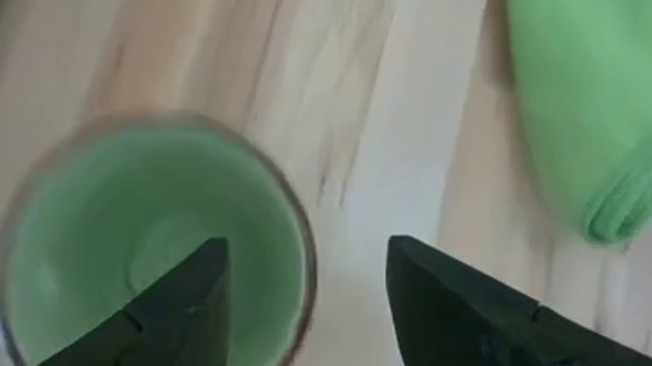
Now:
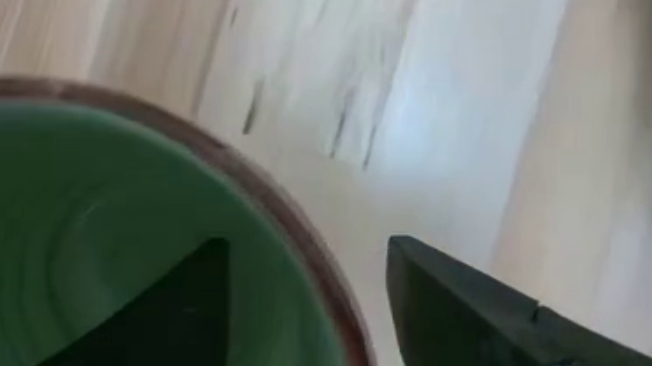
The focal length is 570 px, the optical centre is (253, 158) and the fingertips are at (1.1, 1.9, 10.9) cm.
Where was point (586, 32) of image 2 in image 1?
[476, 126]
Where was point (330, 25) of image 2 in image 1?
[315, 119]
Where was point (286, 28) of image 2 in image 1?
[288, 122]
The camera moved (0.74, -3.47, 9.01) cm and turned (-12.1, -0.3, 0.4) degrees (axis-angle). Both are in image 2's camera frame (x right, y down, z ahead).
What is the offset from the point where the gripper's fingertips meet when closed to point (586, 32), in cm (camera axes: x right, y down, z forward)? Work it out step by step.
In image 1: (476, 126)
Lens distortion: small
Corrected for the turn = (476, 126) rotated by (12.1, 0.3, -0.4) degrees = (487, 0)
Disparity in x = 487 - 586 = -99 px
Pixels from centre = 487 - 253 = 234 px
Depth = (focal length × move right - pixels from centre × move ahead) / disparity = (570 × 0.74 - 234 × 9.01) / (-99) = (421.8 - 2108.34) / (-99) = -1686.54 / (-99) = 17.0 cm
Right of the camera = (x - centre x) × depth / focal length = (586 - 253) × 17.0 / 570 = 9.9 cm
Down from the camera = (y - centre y) × depth / focal length = (32 - 158) × 17.0 / 570 = -3.8 cm
From the fingertips = (right, down, depth) - fingertips = (9.9, -3.8, 17.0) - (1.1, 1.9, 10.9) = (8.8, -5.7, 6.1) cm
Would the fingertips close on that exact spot? no
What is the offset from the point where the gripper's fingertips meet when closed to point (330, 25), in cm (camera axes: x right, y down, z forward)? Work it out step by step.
In image 1: (315, 119)
Lens distortion: small
Corrected for the turn = (315, 119) rotated by (12.1, 0.3, -0.4) degrees = (320, -6)
Disparity in y = -6 - 25 = -31 px
Pixels from centre = -6 - 158 = -164 px
Depth = (focal length × move down - pixels from centre × move ahead) / disparity = (570 × (-3.47) - (-164) × 9.01) / (-31) = (-1977.9 - (-1477.64)) / (-31) = -500.26 / (-31) = 16.1 cm
Right of the camera = (x - centre x) × depth / focal length = (330 - 253) × 16.1 / 570 = 2.2 cm
Down from the camera = (y - centre y) × depth / focal length = (25 - 158) × 16.1 / 570 = -3.8 cm
From the fingertips = (right, down, depth) - fingertips = (2.2, -3.8, 16.1) - (1.1, 1.9, 10.9) = (1.1, -5.7, 5.2) cm
Would the fingertips close on that exact spot? no
